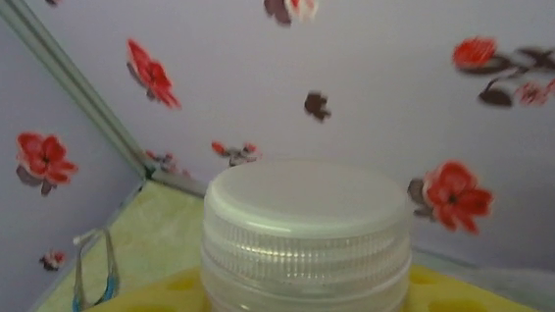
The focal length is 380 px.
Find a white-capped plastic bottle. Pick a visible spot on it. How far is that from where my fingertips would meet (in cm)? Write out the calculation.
Where the fingertips would meet: at (300, 283), depth ≈ 9.3 cm
White-capped plastic bottle: at (307, 252), depth ≈ 5.7 cm
Forward = object depth − fingertip depth = 5.7 − 9.3 = -3.6 cm
Right of the fingertips ≈ 0.0 cm
Down from the fingertips ≈ -1.9 cm
Straight-line distance = √(forward² + right² + down²) = √((-3.6)² + 0.0² + (-1.9)²) = 4.1 cm
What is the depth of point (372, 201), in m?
0.069
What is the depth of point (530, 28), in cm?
25.0
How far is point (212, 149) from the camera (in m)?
0.607
